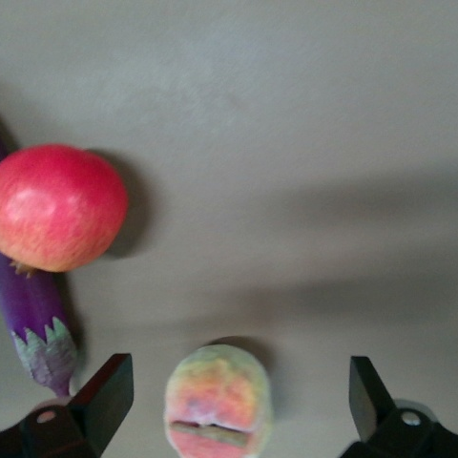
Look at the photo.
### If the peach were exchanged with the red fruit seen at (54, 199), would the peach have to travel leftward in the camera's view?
yes

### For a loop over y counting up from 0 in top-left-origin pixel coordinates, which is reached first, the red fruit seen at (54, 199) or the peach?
the red fruit

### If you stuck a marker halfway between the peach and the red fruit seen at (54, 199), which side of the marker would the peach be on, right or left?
right

